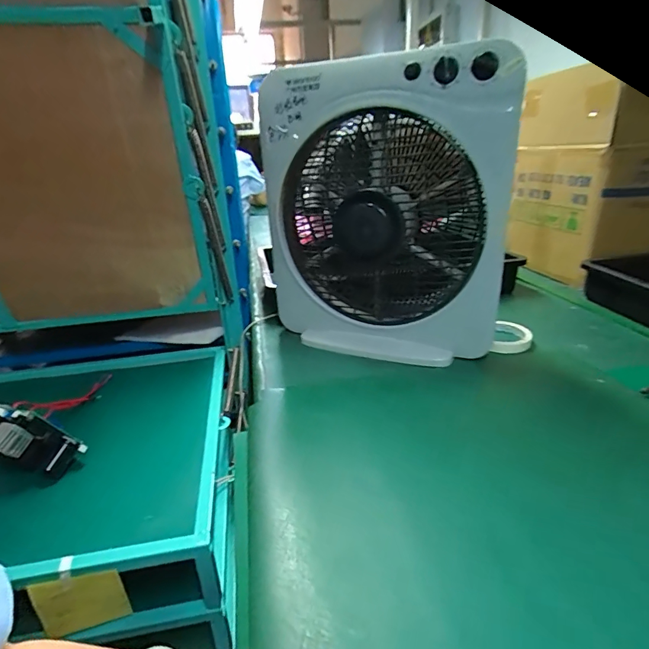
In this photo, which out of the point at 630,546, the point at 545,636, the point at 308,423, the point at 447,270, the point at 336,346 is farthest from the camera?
the point at 336,346

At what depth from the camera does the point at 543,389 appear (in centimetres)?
55.8

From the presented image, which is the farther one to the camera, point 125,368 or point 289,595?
point 125,368

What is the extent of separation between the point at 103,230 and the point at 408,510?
0.713 m

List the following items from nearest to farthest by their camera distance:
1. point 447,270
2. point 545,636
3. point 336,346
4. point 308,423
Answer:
1. point 545,636
2. point 308,423
3. point 447,270
4. point 336,346

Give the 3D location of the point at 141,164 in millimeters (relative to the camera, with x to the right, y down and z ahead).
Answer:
(-318, -278, 727)

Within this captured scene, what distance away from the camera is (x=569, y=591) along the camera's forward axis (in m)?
0.326

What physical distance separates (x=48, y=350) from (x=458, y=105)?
3.376 feet

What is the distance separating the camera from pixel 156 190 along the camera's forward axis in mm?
752

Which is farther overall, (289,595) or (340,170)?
(340,170)

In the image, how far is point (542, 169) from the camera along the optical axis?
1.010m

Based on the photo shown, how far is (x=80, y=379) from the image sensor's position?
918 millimetres

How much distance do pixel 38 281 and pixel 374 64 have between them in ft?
2.368

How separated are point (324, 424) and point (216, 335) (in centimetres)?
57.2

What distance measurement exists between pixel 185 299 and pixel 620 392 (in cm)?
77.7

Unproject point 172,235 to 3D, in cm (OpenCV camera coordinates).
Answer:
(-29.3, -17.0, 80.5)

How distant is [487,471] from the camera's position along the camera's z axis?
0.430 metres

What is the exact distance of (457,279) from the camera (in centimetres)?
60.7

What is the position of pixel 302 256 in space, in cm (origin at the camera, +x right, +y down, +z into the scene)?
(-3.7, -11.4, 69.6)

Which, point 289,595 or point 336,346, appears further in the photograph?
point 336,346

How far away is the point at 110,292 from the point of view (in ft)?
2.790

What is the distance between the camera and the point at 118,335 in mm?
1019

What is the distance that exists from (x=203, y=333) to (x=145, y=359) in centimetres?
14.4
